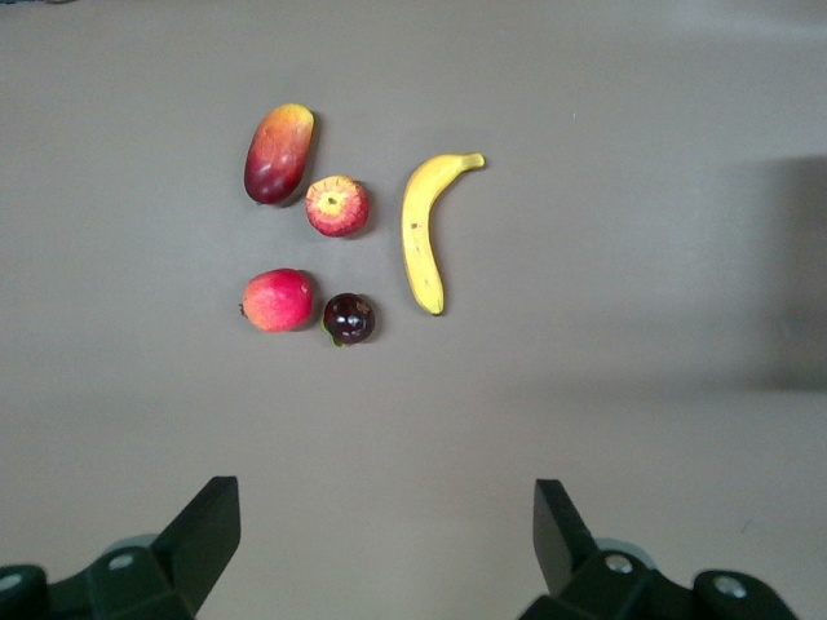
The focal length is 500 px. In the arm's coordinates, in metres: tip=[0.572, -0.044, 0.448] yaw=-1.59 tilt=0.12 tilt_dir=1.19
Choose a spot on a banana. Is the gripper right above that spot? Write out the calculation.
Banana: at (425, 233)
Spot straight below the gripper: (450, 348)
Gap right in the picture ≈ -0.024 m
Gap up in the picture ≈ 0.137 m
Picture right, in the arm's axes = (cos(yaw), sin(yaw)) = (cos(-1.59), sin(-1.59)) = (-0.019, -1.000)
Picture up, in the arm's axes = (-sin(yaw), cos(yaw)) = (1.000, -0.019)
Move = gap right × picture right + gap up × picture up = -0.024 × (-0.019, -1.000) + 0.137 × (1.000, -0.019) = (0.137, 0.021) m
Goal = tip + move = (0.572, -0.044) + (0.137, 0.021) = (0.709, -0.023) m
Distance to move = √(0.137² + 0.021²) = 0.139 m
Lined up (within 0.02 m)? 0.139 ≥ 0.02, so no
